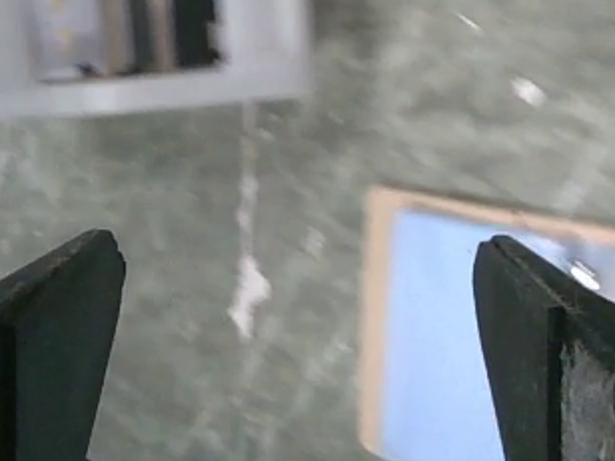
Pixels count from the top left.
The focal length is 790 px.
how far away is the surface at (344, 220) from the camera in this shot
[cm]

30.0

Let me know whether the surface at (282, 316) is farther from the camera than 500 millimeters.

no

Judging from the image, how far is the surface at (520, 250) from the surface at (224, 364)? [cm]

24.4

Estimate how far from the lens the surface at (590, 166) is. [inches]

9.4

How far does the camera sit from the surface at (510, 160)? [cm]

25.3

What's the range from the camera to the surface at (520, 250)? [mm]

130

